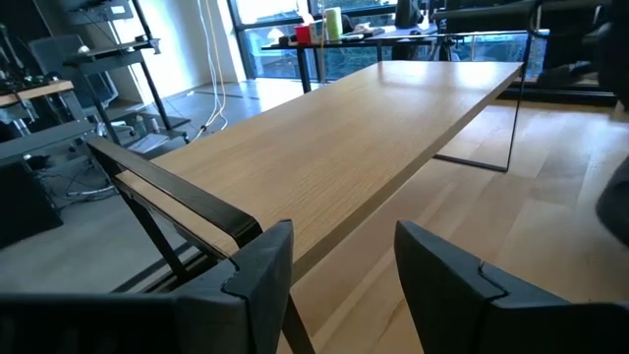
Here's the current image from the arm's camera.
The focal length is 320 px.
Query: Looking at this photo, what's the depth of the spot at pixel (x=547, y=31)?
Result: 82.6cm.
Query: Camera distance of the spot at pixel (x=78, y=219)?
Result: 230.1cm.
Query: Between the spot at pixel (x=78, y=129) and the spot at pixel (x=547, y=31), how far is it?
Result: 302.6cm.
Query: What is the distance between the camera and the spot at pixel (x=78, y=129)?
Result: 251.1cm.
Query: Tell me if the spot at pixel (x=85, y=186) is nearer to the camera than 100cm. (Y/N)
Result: N.
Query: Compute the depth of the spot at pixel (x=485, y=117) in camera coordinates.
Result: 60.3cm.
